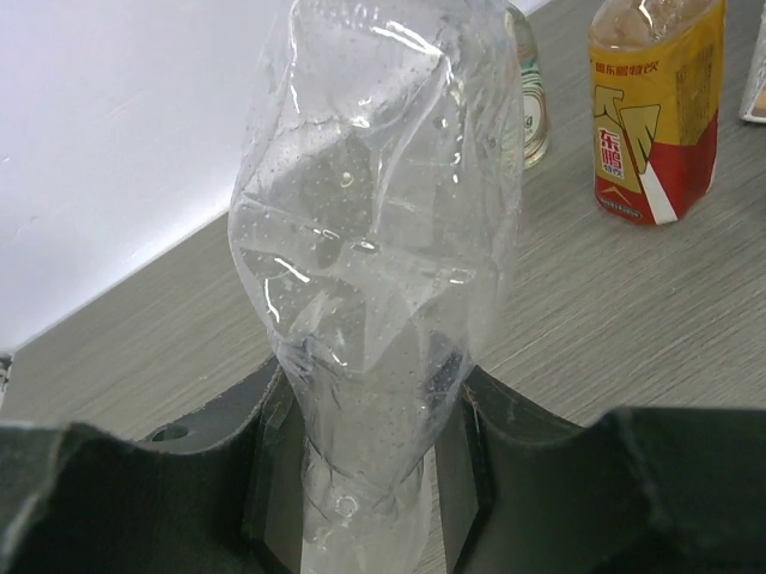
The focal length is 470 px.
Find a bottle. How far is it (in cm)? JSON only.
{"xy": [655, 48], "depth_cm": 23.4}
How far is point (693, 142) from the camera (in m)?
0.280
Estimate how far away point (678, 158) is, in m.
0.283
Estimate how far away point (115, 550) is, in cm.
4.0
